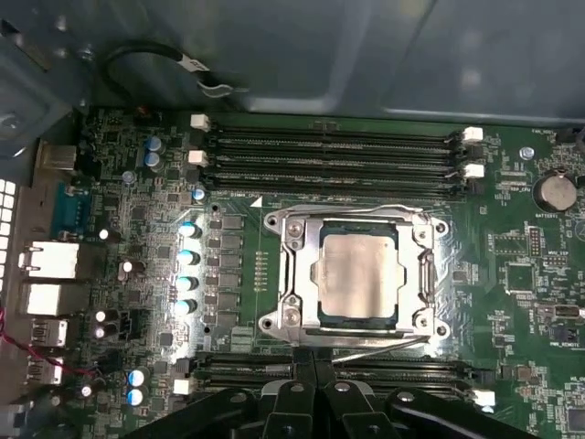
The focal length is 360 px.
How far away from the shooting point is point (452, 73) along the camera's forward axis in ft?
0.544

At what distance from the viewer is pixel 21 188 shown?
0.166 meters

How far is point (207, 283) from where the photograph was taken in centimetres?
19.4

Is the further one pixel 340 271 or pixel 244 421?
pixel 340 271

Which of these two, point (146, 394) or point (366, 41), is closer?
point (366, 41)

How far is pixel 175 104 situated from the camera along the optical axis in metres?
0.206

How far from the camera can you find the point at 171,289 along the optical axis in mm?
195

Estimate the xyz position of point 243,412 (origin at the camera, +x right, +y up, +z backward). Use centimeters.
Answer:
(-1.3, -5.4, -10.2)

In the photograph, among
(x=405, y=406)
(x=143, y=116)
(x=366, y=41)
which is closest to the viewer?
(x=405, y=406)

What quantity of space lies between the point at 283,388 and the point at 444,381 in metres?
0.116

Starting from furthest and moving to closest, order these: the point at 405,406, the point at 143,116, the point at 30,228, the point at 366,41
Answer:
1. the point at 143,116
2. the point at 30,228
3. the point at 366,41
4. the point at 405,406

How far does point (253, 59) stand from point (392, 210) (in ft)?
0.349

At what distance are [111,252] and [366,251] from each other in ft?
0.452

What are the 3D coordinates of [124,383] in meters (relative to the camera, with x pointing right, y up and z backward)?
(-0.087, -0.084, -0.188)

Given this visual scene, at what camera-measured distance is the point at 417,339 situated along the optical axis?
191 millimetres

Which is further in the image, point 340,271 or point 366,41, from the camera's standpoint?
point 340,271

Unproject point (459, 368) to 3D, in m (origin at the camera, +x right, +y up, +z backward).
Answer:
(0.089, -0.076, -0.189)

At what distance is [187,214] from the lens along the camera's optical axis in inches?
7.92

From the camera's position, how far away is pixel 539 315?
197 mm

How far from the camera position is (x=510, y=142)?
0.691 feet

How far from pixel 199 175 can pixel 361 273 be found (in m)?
0.098

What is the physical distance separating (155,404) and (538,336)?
0.684ft

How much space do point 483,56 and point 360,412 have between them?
0.147 metres
